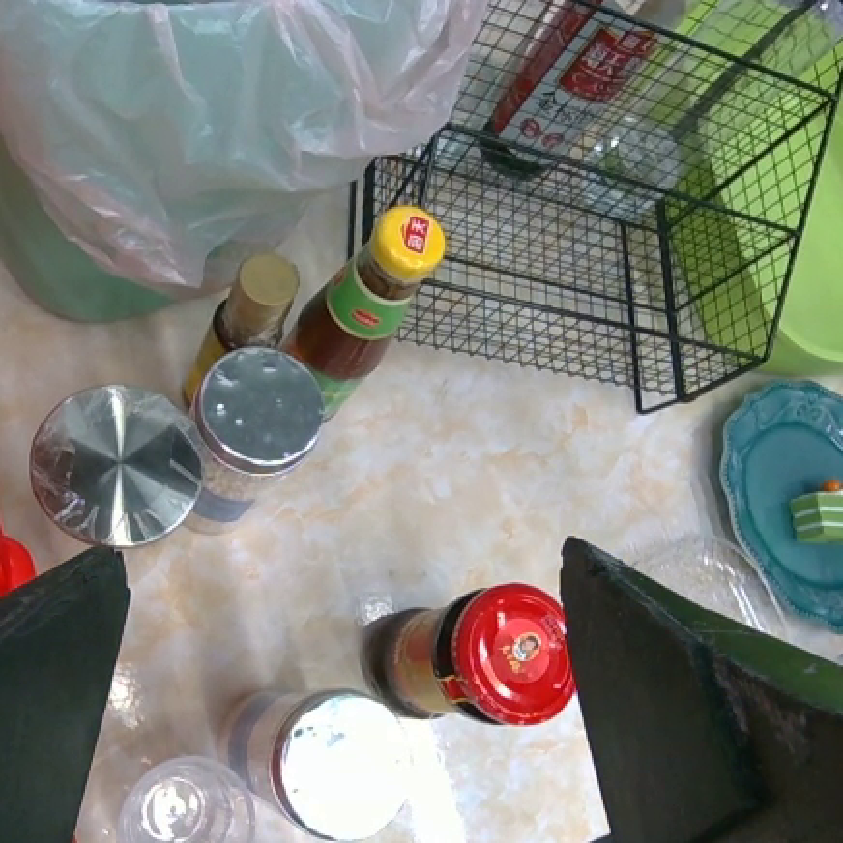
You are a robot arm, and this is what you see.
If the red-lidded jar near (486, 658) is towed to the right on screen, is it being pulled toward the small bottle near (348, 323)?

No

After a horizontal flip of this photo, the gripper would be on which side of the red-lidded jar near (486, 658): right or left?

Right

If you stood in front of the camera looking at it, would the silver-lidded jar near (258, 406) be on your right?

Yes

